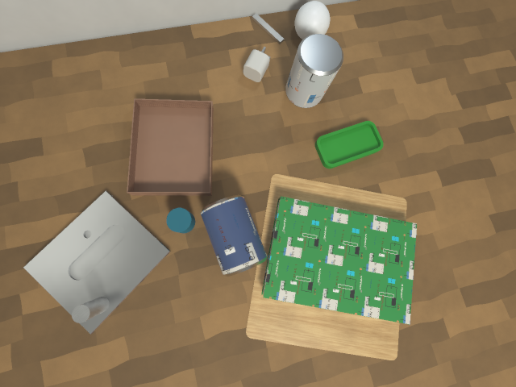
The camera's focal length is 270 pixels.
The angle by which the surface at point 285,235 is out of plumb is 90 deg.
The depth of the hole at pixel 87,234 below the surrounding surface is 0.6 cm.
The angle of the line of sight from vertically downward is 12 deg.
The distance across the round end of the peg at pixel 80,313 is 2.3 cm.
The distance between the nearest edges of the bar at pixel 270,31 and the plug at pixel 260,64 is 4.3 cm.
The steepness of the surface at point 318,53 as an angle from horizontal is 0 deg.
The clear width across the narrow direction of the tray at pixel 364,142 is 5.1 cm.
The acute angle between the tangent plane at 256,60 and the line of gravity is 90 deg.
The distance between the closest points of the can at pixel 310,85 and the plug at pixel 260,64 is 4.6 cm.
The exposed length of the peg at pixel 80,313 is 5.7 cm.
